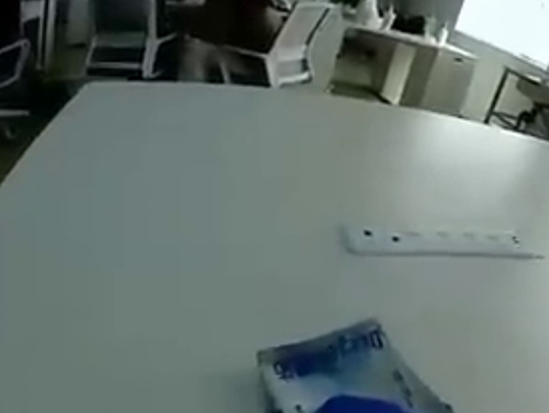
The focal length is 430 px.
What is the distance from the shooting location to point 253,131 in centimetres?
70.9

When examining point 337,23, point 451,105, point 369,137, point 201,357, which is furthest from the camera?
point 451,105

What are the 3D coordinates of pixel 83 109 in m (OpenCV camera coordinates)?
(-0.376, -0.194, 0.741)

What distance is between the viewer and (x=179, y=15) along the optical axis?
2513mm

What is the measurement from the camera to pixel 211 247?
42.4 cm

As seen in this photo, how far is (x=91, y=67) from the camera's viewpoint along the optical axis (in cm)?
233.1

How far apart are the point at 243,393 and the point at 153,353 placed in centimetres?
7.8

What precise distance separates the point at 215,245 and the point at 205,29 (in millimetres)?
2259

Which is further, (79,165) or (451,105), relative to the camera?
(451,105)

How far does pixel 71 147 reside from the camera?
59.7 centimetres

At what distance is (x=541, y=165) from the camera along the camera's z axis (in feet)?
2.86

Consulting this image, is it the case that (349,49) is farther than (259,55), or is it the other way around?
(349,49)

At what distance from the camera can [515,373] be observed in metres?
0.31

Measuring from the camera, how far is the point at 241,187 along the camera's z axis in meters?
0.54

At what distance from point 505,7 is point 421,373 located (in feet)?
13.96

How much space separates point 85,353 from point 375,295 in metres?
0.27

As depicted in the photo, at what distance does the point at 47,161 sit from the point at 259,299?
0.41 meters

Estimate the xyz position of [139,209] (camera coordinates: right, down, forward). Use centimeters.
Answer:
(-15.7, -0.1, 47.1)

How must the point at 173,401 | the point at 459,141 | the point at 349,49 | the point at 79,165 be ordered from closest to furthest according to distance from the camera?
the point at 173,401, the point at 79,165, the point at 459,141, the point at 349,49

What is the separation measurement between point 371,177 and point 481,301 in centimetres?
27.2

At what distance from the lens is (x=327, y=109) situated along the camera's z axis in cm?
88.7

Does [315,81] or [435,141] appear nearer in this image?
[435,141]

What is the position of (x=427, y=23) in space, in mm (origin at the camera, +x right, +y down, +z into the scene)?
(1268, -1734, 3441)
